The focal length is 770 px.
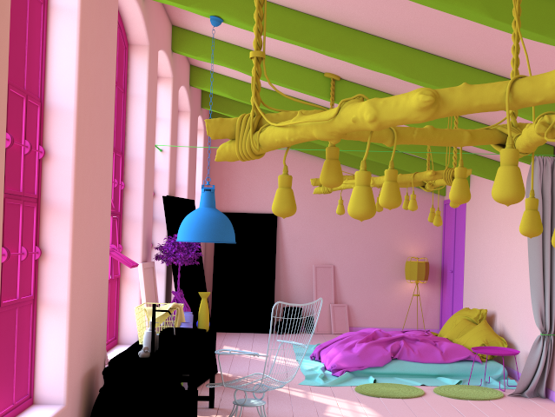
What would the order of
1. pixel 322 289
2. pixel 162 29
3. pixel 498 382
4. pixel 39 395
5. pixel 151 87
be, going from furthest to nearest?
pixel 322 289 > pixel 498 382 > pixel 162 29 > pixel 151 87 > pixel 39 395

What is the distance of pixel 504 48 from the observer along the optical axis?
6111 mm

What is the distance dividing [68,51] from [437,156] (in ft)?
23.2

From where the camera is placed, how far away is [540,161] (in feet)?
28.2

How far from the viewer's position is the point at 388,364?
9.88m

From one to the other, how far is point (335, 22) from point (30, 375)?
13.0ft

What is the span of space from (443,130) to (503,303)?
772cm

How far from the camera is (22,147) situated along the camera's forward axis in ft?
14.4

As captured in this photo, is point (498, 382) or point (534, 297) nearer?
point (534, 297)

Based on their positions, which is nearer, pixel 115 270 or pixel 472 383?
pixel 115 270

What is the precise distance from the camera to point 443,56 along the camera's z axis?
6818 mm

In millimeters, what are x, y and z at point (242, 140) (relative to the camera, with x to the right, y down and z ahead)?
(-143, -283, 3232)

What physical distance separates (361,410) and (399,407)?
44 cm

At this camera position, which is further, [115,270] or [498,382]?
[498,382]

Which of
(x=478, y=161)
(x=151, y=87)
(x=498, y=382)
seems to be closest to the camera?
(x=151, y=87)

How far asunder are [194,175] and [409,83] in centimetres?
481

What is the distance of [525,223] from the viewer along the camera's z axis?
3.31 metres

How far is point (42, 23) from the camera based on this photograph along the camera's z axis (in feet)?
15.4

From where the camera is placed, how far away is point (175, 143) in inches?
376

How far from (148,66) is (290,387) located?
13.3 feet

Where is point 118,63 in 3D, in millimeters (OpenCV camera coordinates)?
(-1419, -1292, 7028)

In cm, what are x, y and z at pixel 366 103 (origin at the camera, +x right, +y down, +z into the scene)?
(30, -35, 259)

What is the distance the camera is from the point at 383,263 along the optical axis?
14504mm
